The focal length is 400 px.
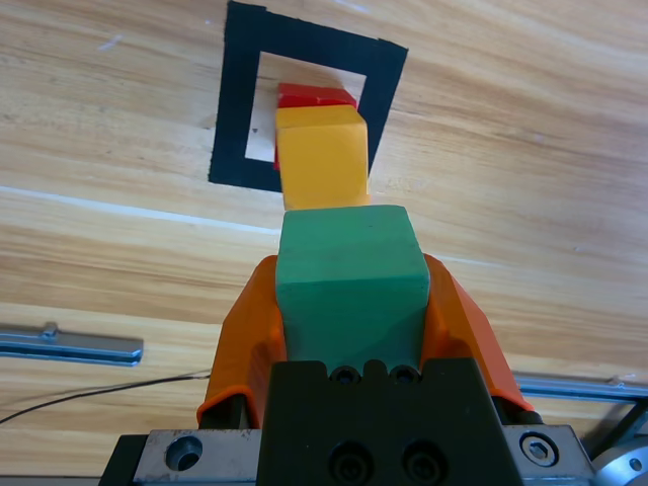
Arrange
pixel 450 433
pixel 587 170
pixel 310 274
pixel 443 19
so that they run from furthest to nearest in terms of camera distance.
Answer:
1. pixel 587 170
2. pixel 443 19
3. pixel 310 274
4. pixel 450 433

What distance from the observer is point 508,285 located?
329mm

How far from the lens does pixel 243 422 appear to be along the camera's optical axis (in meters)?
0.09

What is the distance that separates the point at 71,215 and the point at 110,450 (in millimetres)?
249

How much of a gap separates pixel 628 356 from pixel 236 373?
452 millimetres

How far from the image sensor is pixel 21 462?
0.37 meters

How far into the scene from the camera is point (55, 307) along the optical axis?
11.37 inches

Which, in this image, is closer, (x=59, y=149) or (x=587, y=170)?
(x=59, y=149)

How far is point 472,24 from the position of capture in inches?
8.91

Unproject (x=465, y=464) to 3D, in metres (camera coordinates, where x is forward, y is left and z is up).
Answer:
(0.061, -0.022, -0.034)

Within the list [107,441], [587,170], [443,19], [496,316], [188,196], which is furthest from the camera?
[107,441]

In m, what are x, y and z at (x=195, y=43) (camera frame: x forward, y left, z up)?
(0.216, 0.069, 0.111)

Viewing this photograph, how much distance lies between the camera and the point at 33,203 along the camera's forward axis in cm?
24.9

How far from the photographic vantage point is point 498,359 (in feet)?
0.31

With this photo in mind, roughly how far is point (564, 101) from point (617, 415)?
0.38 m

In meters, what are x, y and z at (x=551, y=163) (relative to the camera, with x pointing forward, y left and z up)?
(0.276, -0.160, 0.058)

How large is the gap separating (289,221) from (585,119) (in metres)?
0.24

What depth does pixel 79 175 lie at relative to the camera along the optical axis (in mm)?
244

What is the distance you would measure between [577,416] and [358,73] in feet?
1.44

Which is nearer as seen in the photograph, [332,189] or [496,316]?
[332,189]

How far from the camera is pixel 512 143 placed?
0.871 feet

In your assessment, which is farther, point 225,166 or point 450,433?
point 225,166

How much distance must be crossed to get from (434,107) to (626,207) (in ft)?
0.59
